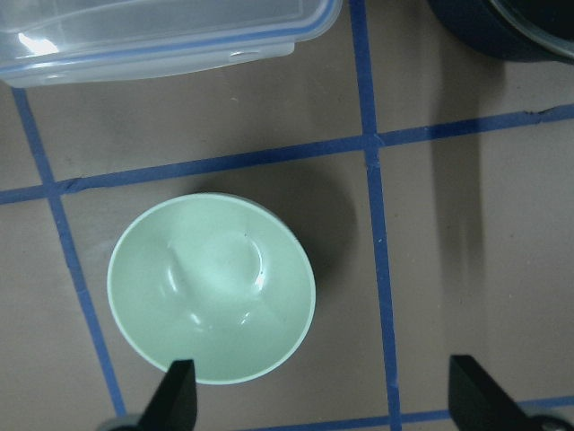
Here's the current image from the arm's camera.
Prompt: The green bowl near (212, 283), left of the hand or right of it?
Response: left

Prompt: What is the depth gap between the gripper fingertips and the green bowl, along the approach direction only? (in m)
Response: 0.163

